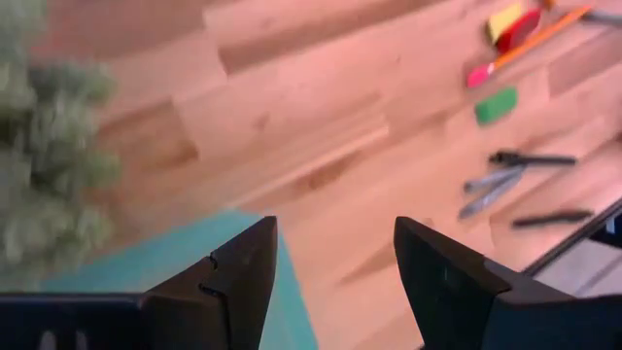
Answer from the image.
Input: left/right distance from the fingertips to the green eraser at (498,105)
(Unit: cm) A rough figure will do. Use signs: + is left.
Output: -18
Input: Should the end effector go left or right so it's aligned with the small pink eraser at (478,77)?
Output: right
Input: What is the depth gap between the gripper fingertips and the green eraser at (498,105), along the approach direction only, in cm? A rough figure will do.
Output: 23
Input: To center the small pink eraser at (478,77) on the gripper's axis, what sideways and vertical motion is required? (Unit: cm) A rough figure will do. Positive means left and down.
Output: (-14, -4)
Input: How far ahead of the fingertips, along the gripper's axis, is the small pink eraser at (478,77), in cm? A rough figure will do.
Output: 21
